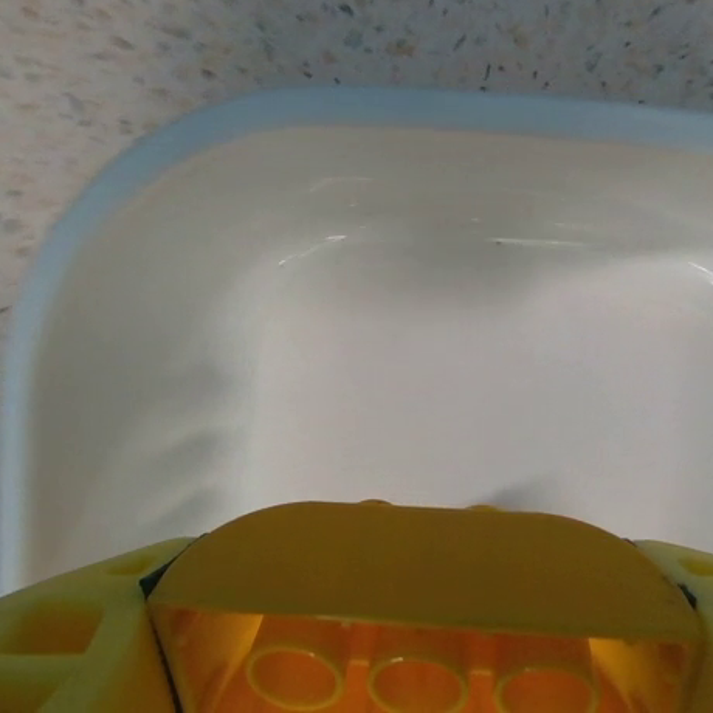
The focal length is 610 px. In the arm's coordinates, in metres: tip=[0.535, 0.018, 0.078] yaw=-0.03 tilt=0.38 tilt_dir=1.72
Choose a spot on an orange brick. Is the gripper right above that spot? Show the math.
Orange brick: pixel (417, 620)
Going straight down, the gripper lands at: (420, 572)
Offset right in the image ≈ 0.002 m
Offset up in the image ≈ 0.008 m, after correcting for the viewing angle (in raw pixels, the point is below the landing spot)
Image right, in the arm's axes = (cos(yaw), sin(yaw)) = (cos(-0.03), sin(-0.03)) = (1.000, -0.030)
Image up, in the arm's axes = (-sin(yaw), cos(yaw)) = (0.030, 1.000)
Move = offset right × image right + offset up × image up = 0.002 × (1.000, -0.030) + 0.008 × (0.030, 1.000) = (0.002, 0.008) m
New position = tip + move = (0.535, 0.018) + (0.002, 0.008) = (0.537, 0.026) m
Length of the move = √(0.002² + 0.008²) = 0.008 m
Lined up (within 0.02 m)? 0.008 < 0.02, so yes
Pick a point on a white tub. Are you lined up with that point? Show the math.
White tub: pixel (427, 357)
Going straight down, the gripper lands at: (420, 572)
Offset right in the image ≈ -0.002 m
Offset up in the image ≈ 0.027 m
Image right, in the arm's axes = (cos(yaw), sin(yaw)) = (cos(-0.03), sin(-0.03)) = (1.000, -0.030)
Image up, in the arm's axes = (-sin(yaw), cos(yaw)) = (0.030, 1.000)
Move = offset right × image right + offset up × image up = -0.002 × (1.000, -0.030) + 0.027 × (0.030, 1.000) = (-0.001, 0.027) m
New position = tip + move = (0.535, 0.018) + (-0.001, 0.027) = (0.534, 0.045) m
Length of the move = √((-0.001)² + 0.027²) = 0.027 m
Lined up (within 0.02 m)? 0.027 ≥ 0.02, so no
